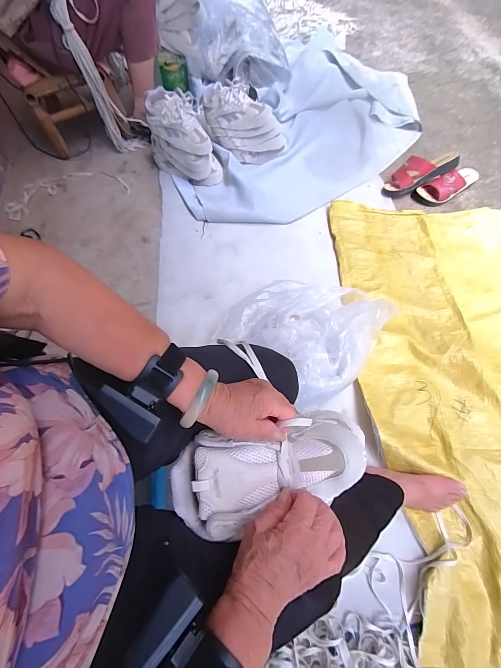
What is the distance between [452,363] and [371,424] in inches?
10.84

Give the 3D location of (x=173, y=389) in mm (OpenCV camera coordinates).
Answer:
(-76, 54, 301)

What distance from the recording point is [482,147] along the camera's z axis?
1181mm

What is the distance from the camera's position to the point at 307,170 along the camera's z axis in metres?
1.102

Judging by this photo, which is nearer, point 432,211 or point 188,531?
point 188,531

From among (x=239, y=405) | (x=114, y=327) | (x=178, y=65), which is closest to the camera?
(x=114, y=327)

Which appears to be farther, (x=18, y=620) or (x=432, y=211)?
(x=432, y=211)

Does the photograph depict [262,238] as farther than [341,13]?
No

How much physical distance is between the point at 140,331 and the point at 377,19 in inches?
86.27

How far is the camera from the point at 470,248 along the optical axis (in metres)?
0.964

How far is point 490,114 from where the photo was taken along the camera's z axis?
1.272m

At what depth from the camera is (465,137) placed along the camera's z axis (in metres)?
1.217

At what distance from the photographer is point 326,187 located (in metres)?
1.073

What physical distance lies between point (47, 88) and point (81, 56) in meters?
0.182

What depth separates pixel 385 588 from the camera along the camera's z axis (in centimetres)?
62.2

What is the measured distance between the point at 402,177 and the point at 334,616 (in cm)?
119.0

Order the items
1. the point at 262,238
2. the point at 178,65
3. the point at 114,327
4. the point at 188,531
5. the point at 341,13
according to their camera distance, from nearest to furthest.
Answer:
the point at 114,327 → the point at 188,531 → the point at 262,238 → the point at 178,65 → the point at 341,13

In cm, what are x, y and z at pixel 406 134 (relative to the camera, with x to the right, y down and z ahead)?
(59.7, -76.6, 118.2)

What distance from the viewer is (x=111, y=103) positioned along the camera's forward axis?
1039 millimetres

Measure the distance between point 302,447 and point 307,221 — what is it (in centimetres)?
80.7

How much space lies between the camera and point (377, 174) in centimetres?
109.7

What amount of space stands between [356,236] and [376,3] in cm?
164.5

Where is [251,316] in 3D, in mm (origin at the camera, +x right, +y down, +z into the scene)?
(2, -42, 713)
